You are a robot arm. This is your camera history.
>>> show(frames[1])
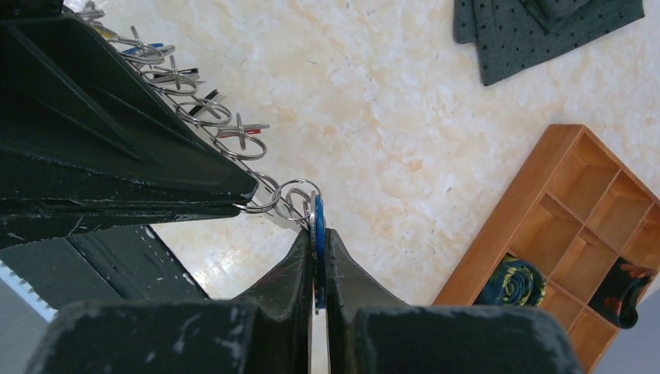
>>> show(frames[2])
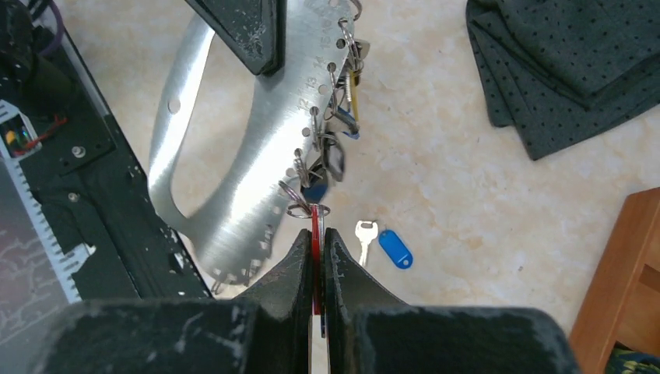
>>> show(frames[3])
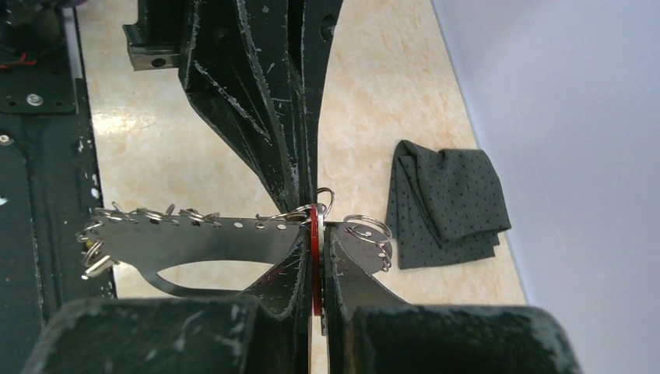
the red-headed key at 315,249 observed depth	12 cm
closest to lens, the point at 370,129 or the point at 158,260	the point at 158,260
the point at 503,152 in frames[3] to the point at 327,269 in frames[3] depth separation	63 cm
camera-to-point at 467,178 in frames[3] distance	62 cm
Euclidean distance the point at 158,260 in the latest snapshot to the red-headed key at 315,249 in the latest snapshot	9 cm
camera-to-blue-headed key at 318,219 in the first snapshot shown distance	13 cm
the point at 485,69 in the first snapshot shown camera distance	38 cm
